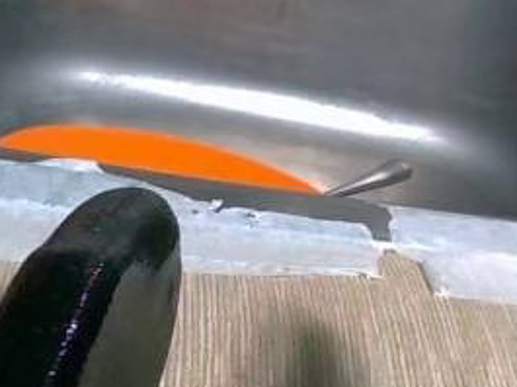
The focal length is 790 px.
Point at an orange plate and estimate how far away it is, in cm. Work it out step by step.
Pixel: (184, 155)
Edges: (14, 132), (282, 170)
Size in the image = √((282 - 14)² + (170 - 132)²) = 271 px
Real size ≈ 16.6 cm
Distance = focal length × real size / size in the image = 790 × 16.6 / 271 = 48.4 cm
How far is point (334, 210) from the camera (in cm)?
21.1
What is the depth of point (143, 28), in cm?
57.3
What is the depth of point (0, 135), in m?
0.51
